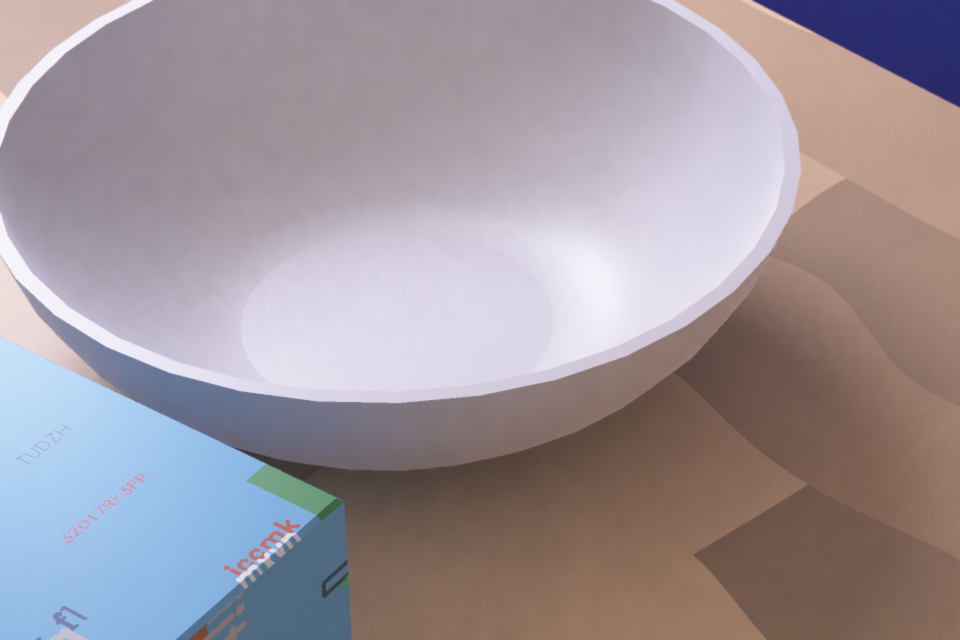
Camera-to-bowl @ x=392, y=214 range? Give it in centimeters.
54.5 centimeters
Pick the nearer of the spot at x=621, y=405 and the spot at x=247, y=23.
the spot at x=621, y=405
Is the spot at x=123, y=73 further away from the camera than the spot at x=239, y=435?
yes
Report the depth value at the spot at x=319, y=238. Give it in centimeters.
53.9 centimeters
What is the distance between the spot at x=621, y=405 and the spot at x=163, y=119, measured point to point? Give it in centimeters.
12.9 centimeters
